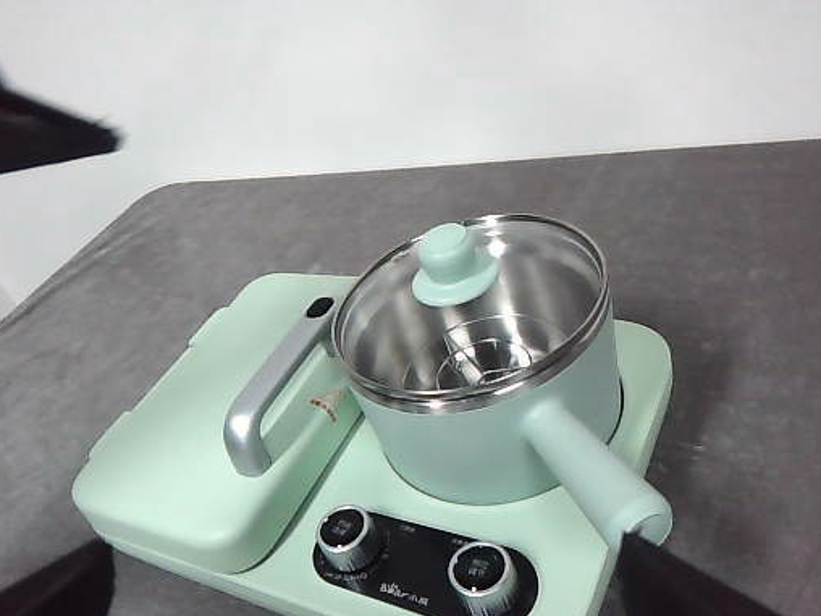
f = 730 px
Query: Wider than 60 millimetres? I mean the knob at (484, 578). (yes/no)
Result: No
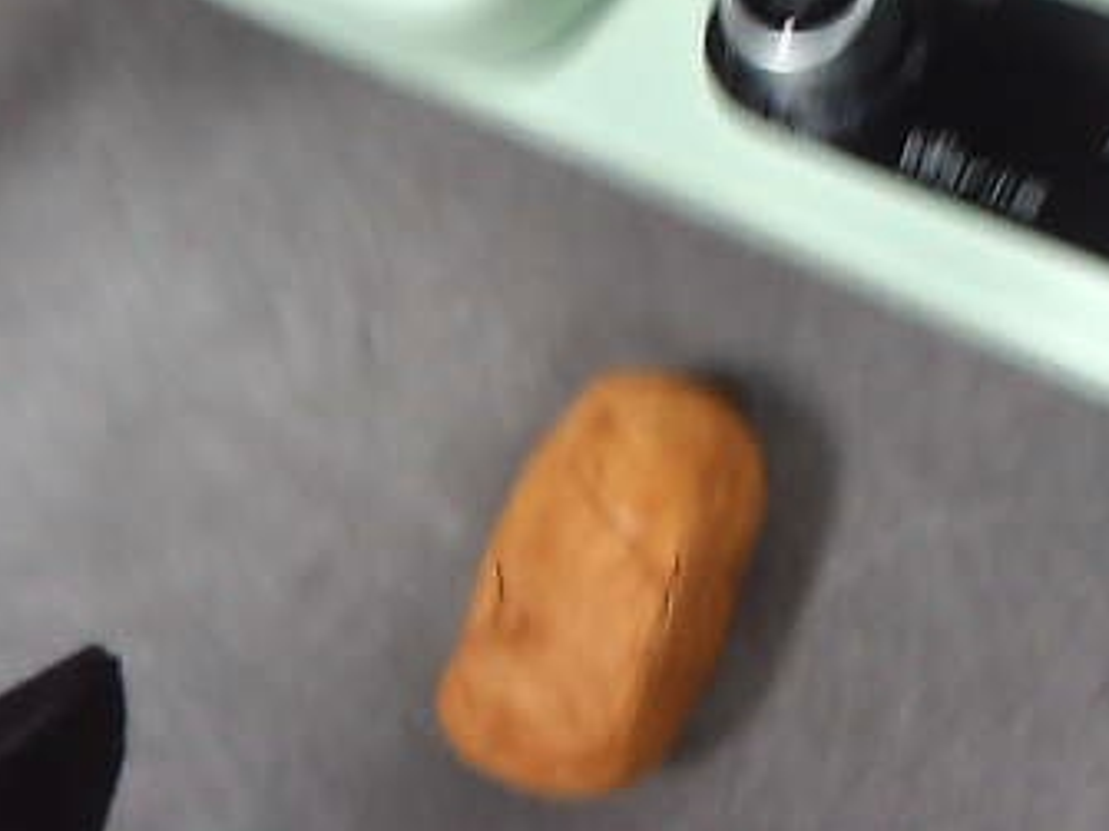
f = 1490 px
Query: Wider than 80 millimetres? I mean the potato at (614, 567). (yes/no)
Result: No
